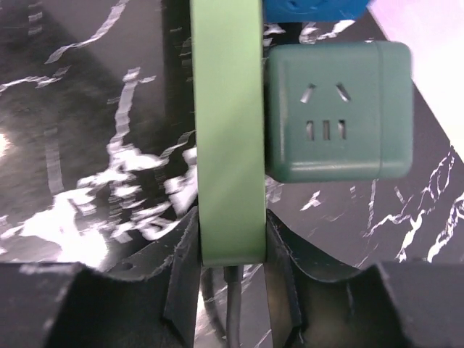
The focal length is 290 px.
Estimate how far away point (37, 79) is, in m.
0.131
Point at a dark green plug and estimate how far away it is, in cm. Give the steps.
Position in the image: (341, 119)
Opposite edges: (268, 114), (413, 109)
Size in pixels = √((413 − 268)² + (114 − 109)²) = 145 px
Real size ≈ 5.7 cm
Depth = focal length × real size / size in pixels = 290 × 5.7 / 145 = 11.4 cm
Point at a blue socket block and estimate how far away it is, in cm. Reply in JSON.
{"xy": [286, 14], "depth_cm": 14.9}
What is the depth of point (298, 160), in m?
0.111
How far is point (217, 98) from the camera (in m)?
0.113
